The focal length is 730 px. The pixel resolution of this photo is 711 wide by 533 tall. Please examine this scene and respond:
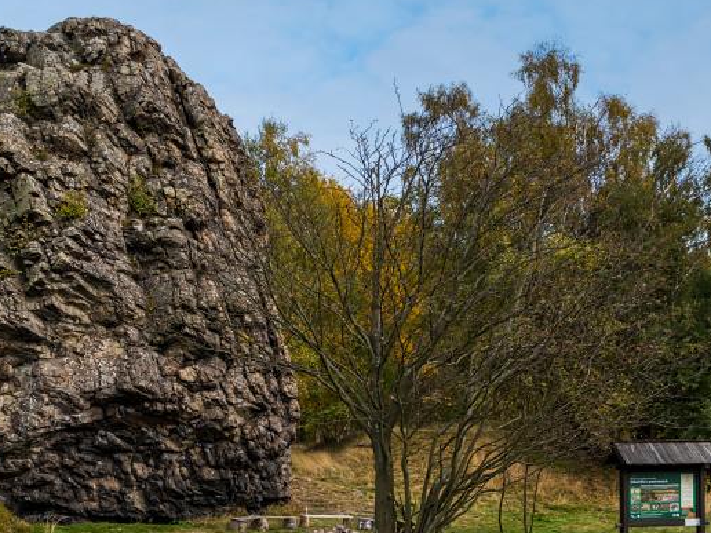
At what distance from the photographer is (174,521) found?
16840 mm

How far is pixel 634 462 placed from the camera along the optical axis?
11.1m

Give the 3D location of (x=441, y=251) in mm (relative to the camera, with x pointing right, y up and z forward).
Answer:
(1297, 216, 11469)

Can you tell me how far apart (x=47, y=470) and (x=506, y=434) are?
10.1 m

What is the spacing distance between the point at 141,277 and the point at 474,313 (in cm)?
923

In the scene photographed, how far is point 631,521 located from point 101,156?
1417 cm

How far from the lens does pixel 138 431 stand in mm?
16649

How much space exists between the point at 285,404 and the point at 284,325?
363 inches

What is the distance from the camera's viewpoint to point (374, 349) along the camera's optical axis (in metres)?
11.0

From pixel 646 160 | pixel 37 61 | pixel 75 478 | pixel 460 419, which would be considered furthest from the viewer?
pixel 646 160

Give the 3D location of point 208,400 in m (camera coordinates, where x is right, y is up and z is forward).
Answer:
(-3.65, -3.32, 17.70)

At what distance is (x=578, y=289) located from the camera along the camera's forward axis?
1096 cm

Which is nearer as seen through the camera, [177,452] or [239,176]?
[177,452]

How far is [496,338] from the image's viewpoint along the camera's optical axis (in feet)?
36.0

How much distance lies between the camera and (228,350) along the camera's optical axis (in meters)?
18.3

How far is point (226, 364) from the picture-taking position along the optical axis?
727 inches

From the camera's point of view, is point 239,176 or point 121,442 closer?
point 121,442

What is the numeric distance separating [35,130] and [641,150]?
2041cm

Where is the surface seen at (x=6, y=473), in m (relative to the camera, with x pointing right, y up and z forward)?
(-7.43, -4.39, 14.72)

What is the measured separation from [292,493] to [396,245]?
13128mm

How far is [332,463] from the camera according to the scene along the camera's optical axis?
2770 centimetres

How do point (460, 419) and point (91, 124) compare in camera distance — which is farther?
point (91, 124)

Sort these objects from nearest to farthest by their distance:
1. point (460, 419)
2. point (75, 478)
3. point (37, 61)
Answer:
1. point (460, 419)
2. point (75, 478)
3. point (37, 61)
